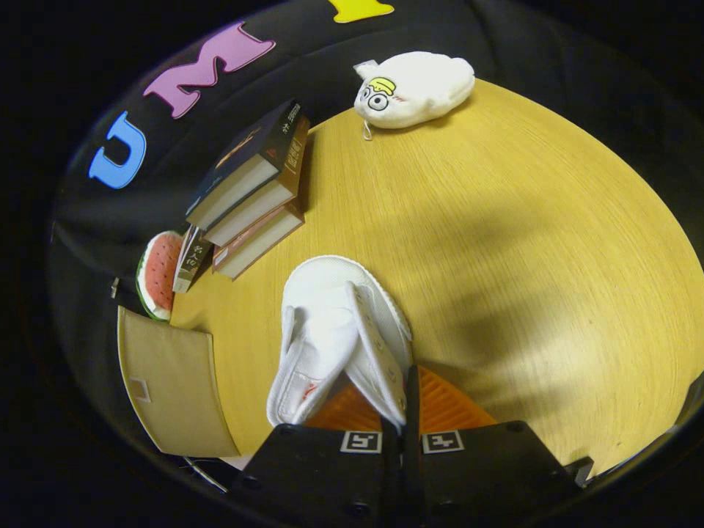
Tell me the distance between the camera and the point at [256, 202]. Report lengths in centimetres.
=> 27.1
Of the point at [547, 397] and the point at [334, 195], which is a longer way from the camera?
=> point at [334, 195]
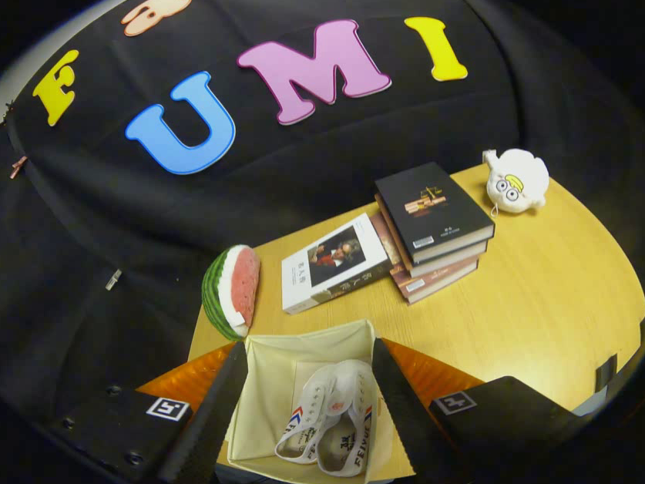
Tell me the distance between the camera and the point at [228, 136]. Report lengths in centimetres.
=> 63.2
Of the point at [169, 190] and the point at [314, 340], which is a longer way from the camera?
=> point at [169, 190]
